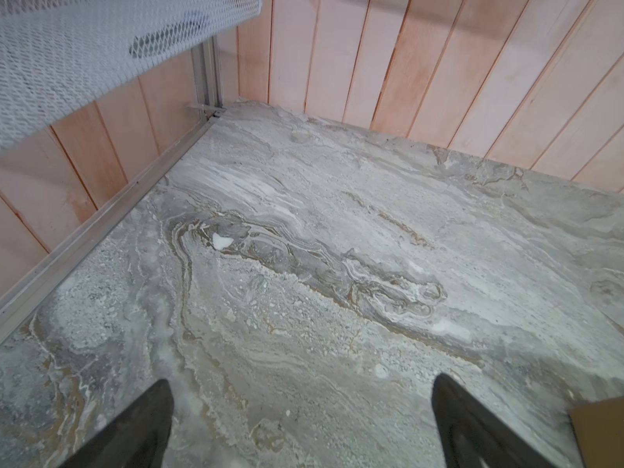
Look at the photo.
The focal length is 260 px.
the surface at (156, 125) z distance from camera - 364 mm
nearer item, the surface at (173, 309) vs the surface at (583, 29) - the surface at (173, 309)
distance camera to the surface at (440, 251) - 299 mm
